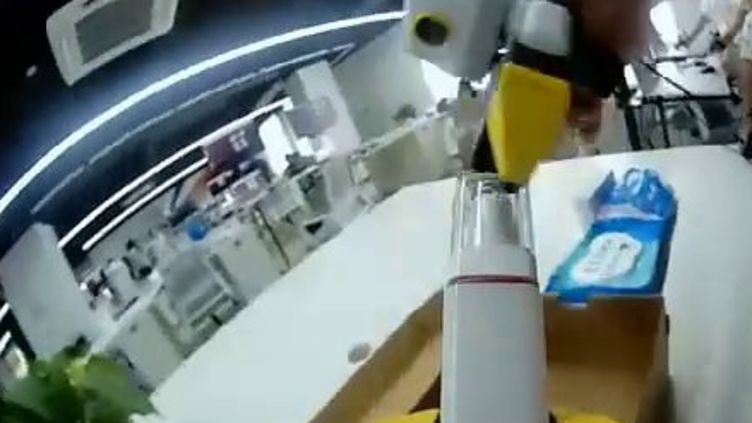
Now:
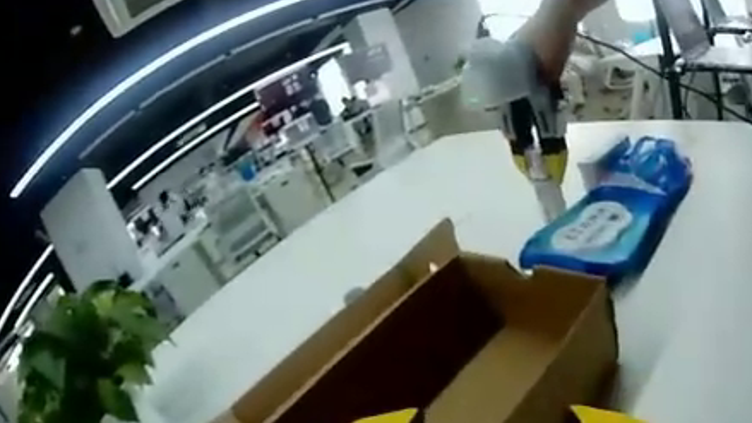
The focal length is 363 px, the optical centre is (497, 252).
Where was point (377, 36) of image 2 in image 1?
[318, 90]
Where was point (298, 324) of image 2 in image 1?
[299, 389]
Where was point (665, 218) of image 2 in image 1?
[667, 242]
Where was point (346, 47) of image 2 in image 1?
[287, 102]
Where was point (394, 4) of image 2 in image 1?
[333, 57]
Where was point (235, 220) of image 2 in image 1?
[189, 281]
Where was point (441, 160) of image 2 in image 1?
[411, 209]
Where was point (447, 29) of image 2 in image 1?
[385, 82]
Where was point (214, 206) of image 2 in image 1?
[167, 267]
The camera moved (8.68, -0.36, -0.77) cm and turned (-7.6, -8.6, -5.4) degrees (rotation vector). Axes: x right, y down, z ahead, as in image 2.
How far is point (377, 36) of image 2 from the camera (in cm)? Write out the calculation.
Same point in image 1: (318, 90)
Lens distortion: too large to triangulate
Estimated depth ~ 544.8 cm
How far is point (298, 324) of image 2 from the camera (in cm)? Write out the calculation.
Same point in image 1: (299, 389)
Lens distortion: too large to triangulate
Estimated depth ~ 50.8 cm
